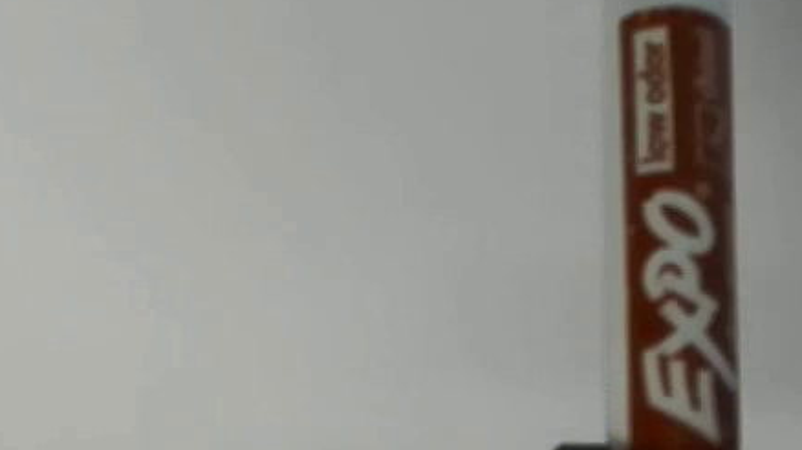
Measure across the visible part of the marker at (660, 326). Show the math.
Real size ~ 1.6 cm
Edges: (609, 328), (735, 324)
Size in the image = sqrt((735 - 609)**2 + (328 - 324)**2) = 126 px
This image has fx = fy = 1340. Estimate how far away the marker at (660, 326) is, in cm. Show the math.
Distance = focal length * real size / size in the image = 1340 * 1.6 / 126 = 17.0 cm
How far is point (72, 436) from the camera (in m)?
0.33
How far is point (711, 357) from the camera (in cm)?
16.9
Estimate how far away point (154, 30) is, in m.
0.26
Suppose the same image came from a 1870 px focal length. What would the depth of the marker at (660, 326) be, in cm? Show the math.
Distance = focal length * real size / size in the image = 1870 * 1.6 / 126 = 23.7 cm
